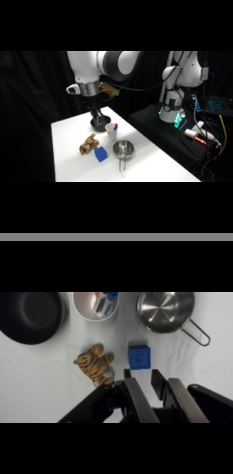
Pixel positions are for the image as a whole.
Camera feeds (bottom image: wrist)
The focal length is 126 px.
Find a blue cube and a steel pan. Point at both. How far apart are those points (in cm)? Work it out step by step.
Blue cube: at (139, 355), depth ≈ 33.1 cm
Steel pan: at (165, 310), depth ≈ 34.8 cm
Difference in the image plane ≈ 14.8 cm
Depth difference = 34.8 − 33.1 = 1.7 cm
Distance = √(difference in the image plane² + depth difference²) = √(14.8² + 1.7²) = 14.9 cm
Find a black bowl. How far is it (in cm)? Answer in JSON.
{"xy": [28, 316], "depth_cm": 36.4}
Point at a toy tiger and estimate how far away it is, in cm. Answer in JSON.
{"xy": [96, 365], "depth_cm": 33.5}
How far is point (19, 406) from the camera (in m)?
0.448
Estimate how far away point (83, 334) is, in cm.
37.3
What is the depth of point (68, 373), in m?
0.409
